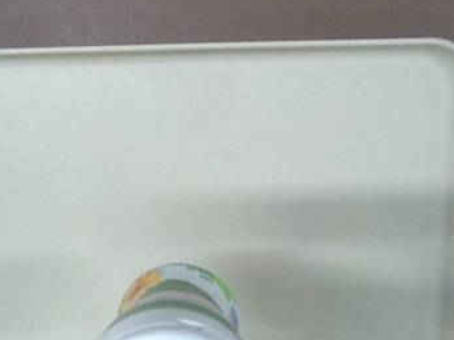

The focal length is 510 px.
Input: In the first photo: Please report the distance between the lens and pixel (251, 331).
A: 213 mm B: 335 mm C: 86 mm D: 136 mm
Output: B
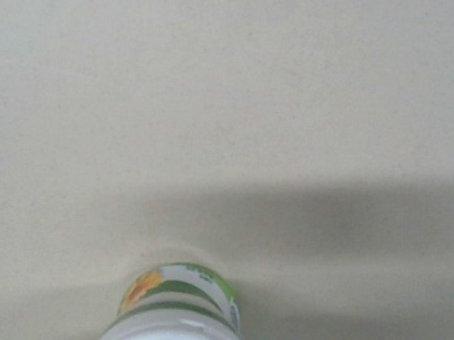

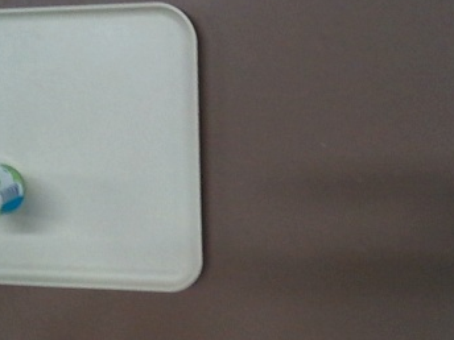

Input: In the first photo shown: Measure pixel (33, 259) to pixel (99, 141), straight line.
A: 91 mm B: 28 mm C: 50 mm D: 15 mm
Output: A
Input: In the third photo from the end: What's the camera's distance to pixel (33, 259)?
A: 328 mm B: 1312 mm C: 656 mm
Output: A
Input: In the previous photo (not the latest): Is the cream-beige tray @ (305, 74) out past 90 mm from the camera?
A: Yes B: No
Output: A
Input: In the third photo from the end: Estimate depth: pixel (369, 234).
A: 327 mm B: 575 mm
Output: A
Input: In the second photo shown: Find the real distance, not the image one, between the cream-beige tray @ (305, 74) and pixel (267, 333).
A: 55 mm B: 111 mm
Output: B
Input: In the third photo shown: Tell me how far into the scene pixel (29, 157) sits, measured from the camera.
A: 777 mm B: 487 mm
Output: B
